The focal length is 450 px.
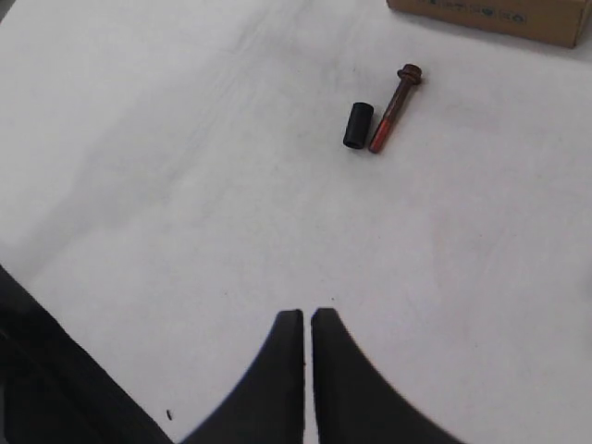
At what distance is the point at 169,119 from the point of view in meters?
0.456

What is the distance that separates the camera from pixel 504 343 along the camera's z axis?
29.0 cm

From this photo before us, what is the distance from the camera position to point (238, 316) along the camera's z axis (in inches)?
14.51

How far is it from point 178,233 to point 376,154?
192 mm

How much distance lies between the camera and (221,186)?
410mm

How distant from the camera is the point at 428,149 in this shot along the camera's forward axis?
1.128 ft

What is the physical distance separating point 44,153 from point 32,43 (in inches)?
6.73

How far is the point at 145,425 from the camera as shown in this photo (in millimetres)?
375

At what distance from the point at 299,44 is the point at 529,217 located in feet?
0.810

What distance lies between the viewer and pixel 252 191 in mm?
395

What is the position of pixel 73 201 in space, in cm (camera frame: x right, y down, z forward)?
(-23.8, 0.0, 47.7)

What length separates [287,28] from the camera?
42.9cm

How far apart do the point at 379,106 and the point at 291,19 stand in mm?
134

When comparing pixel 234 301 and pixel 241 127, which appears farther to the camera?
pixel 241 127

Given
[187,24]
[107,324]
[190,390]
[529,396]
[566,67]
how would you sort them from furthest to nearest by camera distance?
[187,24], [107,324], [190,390], [566,67], [529,396]

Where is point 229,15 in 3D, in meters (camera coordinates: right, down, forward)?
(-0.072, -0.189, 0.462)

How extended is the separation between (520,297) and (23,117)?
0.563 metres

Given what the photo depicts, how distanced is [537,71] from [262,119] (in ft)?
0.732

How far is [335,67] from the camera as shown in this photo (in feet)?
1.298

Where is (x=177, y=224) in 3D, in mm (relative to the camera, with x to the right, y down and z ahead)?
(-114, 21, 417)

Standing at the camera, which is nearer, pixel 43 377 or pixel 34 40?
pixel 43 377

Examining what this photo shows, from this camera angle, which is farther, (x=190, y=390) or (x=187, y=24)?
(x=187, y=24)

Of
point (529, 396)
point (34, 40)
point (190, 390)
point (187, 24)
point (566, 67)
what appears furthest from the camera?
point (34, 40)
